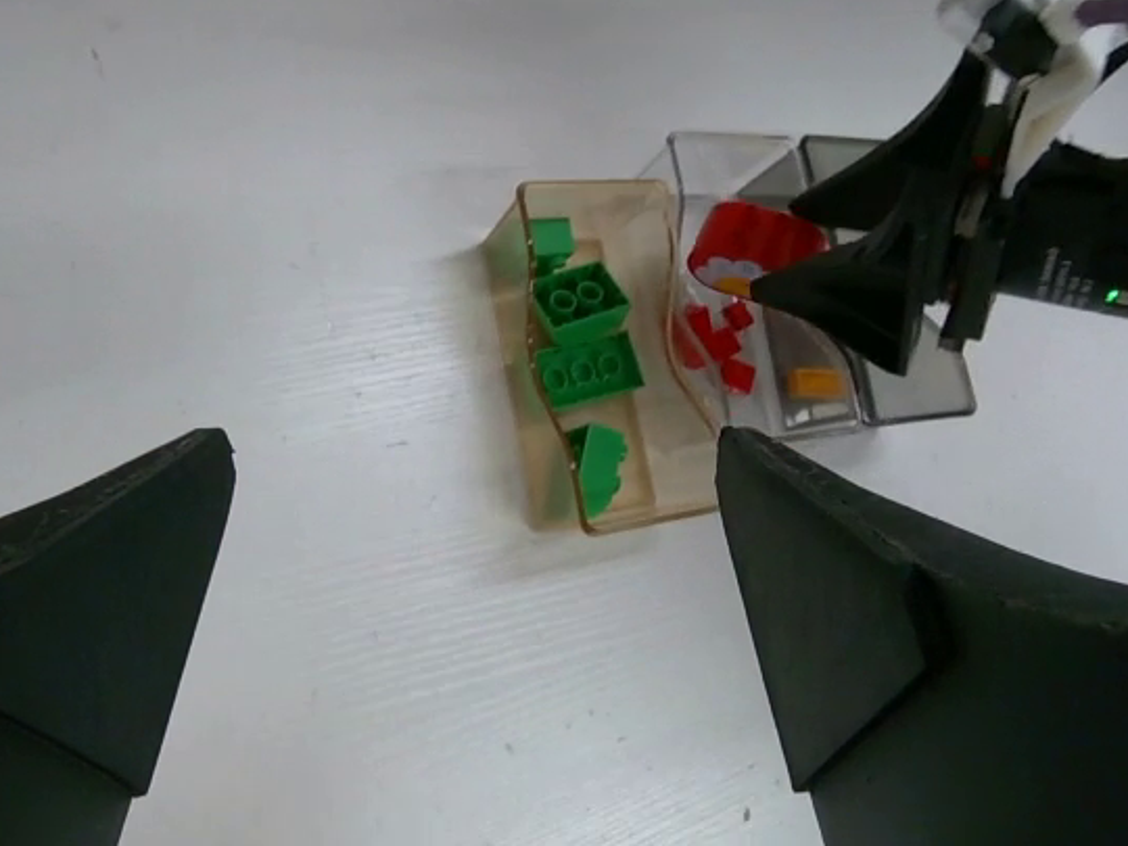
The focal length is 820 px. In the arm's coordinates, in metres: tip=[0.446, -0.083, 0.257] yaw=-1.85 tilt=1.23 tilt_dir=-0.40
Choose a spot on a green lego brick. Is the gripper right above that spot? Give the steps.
Green lego brick: at (581, 301)
Spot straight below the gripper: (310, 552)
Error right in the image ≈ 0.120 m
Error up in the image ≈ 0.122 m
Image right, in the arm's axes = (cos(yaw), sin(yaw)) = (cos(-1.85), sin(-1.85)) = (-0.276, -0.961)
Image up, in the arm's axes = (-sin(yaw), cos(yaw)) = (0.961, -0.276)
Move = error right × image right + error up × image up = 0.120 × (-0.276, -0.961) + 0.122 × (0.961, -0.276) = (0.084, -0.149) m
Target = tip + move = (0.446, -0.083) + (0.084, -0.149) = (0.530, -0.232) m
Distance to move = √(0.084² + (-0.149)²) = 0.171 m
Lined up (within 0.02 m)? 0.171 ≥ 0.02, so no
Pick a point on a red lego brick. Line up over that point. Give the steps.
Red lego brick: at (738, 374)
Spot straight below the gripper: (310, 552)
Error right in the image ≈ 0.224 m
Error up in the image ≈ 0.101 m
Image right, in the arm's axes = (cos(yaw), sin(yaw)) = (cos(-1.85), sin(-1.85)) = (-0.276, -0.961)
Image up, in the arm's axes = (-sin(yaw), cos(yaw)) = (0.961, -0.276)
Move = error right × image right + error up × image up = 0.224 × (-0.276, -0.961) + 0.101 × (0.961, -0.276) = (0.035, -0.243) m
Target = tip + move = (0.446, -0.083) + (0.035, -0.243) = (0.481, -0.326) m
Distance to move = √(0.035² + (-0.243)²) = 0.246 m
Lined up before the move (within 0.02 m)? 0.246 ≥ 0.02, so no
